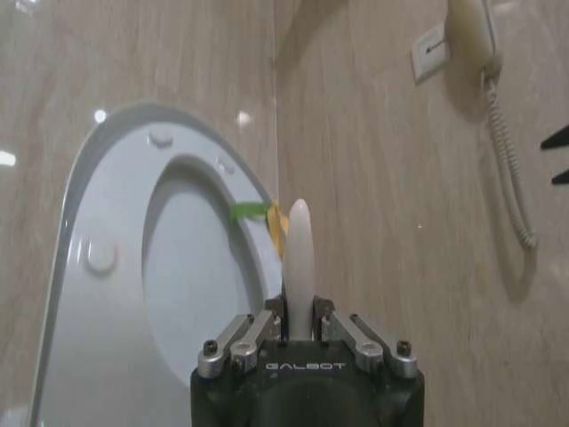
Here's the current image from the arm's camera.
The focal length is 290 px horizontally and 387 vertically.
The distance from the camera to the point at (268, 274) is 51.5 centimeters.
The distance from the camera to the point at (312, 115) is 104.3 centimeters.
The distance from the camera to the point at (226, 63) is 105.2 centimeters.
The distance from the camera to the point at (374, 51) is 87.9 centimeters.
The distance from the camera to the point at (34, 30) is 64.7 centimeters.
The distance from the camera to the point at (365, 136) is 86.6 centimeters.
